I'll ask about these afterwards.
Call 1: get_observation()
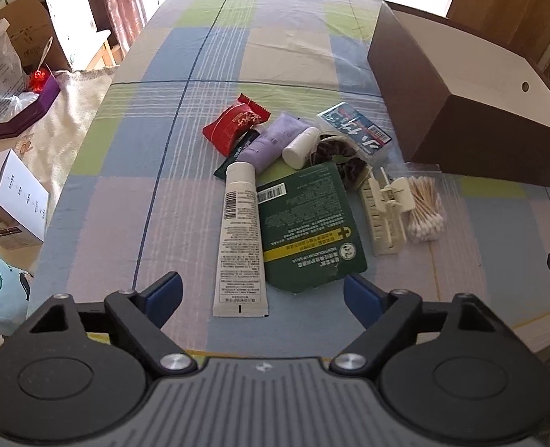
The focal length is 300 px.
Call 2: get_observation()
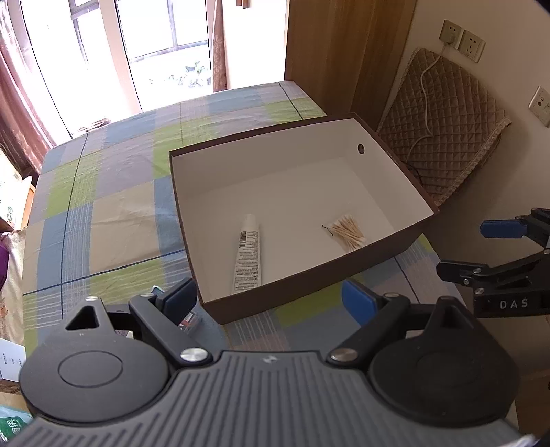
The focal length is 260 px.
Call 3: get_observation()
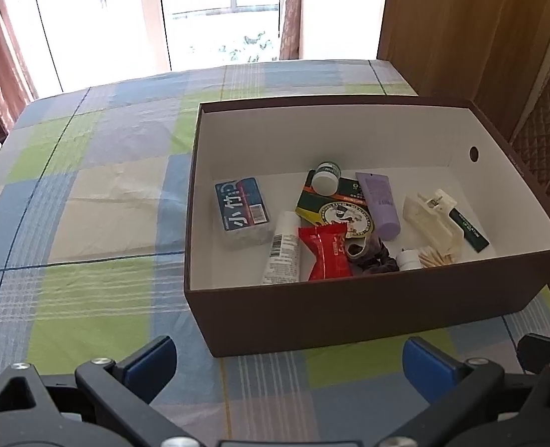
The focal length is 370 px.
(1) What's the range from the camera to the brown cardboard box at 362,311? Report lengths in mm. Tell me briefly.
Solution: Depth: 279 millimetres.
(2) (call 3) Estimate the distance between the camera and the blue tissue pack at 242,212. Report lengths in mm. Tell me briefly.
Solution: Around 405 millimetres.
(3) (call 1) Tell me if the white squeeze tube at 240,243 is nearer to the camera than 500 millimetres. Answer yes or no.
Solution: yes
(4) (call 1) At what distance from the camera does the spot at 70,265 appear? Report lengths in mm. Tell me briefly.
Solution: Maybe 245 millimetres.
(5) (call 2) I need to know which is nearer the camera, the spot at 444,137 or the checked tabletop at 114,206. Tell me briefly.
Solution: The checked tabletop at 114,206 is in front.
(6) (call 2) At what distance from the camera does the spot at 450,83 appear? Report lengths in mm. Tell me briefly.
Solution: Maybe 578 millimetres.
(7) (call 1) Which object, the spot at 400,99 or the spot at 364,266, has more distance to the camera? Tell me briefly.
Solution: That would be the spot at 400,99.
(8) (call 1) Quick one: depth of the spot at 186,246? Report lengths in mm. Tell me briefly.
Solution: 270 millimetres from the camera.
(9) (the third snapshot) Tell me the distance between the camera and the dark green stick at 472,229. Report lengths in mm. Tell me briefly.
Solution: Its depth is about 412 millimetres.
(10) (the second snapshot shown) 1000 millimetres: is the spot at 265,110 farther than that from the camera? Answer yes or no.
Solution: no
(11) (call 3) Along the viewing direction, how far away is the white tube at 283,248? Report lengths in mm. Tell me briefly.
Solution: Close to 379 millimetres.
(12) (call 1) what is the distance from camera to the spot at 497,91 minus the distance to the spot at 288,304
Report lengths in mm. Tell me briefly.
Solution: The spot at 497,91 is 203 millimetres farther back.
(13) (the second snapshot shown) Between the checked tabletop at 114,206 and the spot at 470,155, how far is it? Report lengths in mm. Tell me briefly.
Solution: 950 millimetres
